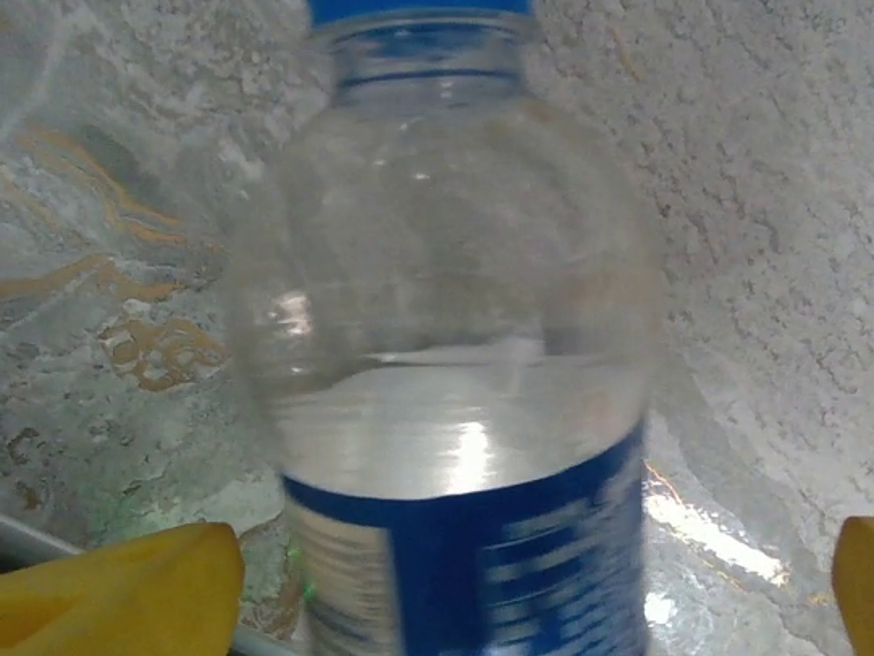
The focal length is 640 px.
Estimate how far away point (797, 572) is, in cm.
14.5
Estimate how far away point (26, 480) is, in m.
0.14
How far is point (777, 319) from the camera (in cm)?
13.0
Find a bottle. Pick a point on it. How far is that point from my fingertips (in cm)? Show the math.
Where the fingertips would meet: pixel (533, 556), depth ≈ 9.3 cm
Bottle: pixel (443, 304), depth ≈ 11.5 cm
Ahead = object depth - fingertip depth = 11.5 - 9.3 = 2.2 cm
Right of the fingertips ≈ -1.6 cm
Down from the fingertips ≈ -3.7 cm
Distance = sqrt(ahead^2 + right^2 + down^2) = sqrt(2.2^2 + (-1.6)^2 + (-3.7)^2) = 4.6 cm
